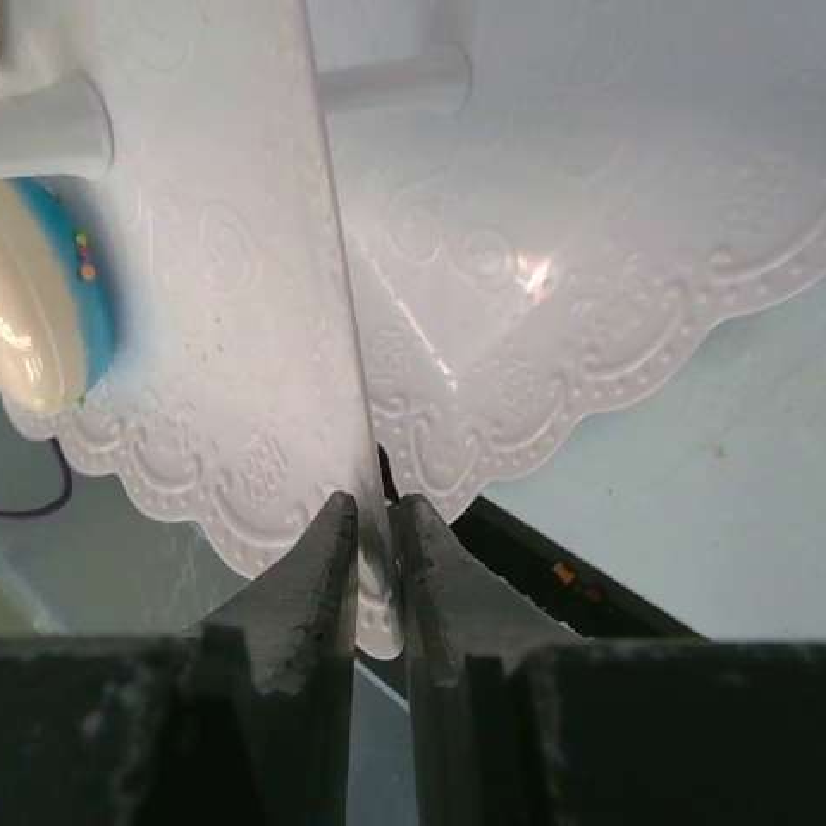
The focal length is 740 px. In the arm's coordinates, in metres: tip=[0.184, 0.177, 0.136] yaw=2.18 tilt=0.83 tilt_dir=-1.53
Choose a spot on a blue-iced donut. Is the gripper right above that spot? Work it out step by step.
Blue-iced donut: pixel (18, 320)
Spot straight below the gripper: (647, 336)
Error right in the image ≈ -0.089 m
Error up in the image ≈ 0.027 m
Image right, in the arm's axes = (cos(yaw), sin(yaw)) = (cos(2.18), sin(2.18)) = (-0.572, 0.820)
Image up, in the arm's axes = (-sin(yaw), cos(yaw)) = (-0.820, -0.572)
Move = error right × image right + error up × image up = -0.089 × (-0.572, 0.820) + 0.027 × (-0.820, -0.572) = (0.029, -0.088) m
Target = tip + move = (0.184, 0.177) + (0.029, -0.088) = (0.213, 0.089) m
Length of the move = √(0.029² + (-0.088)²) = 0.093 m
Lined up (within 0.02 m)? 0.093 ≥ 0.02, so no
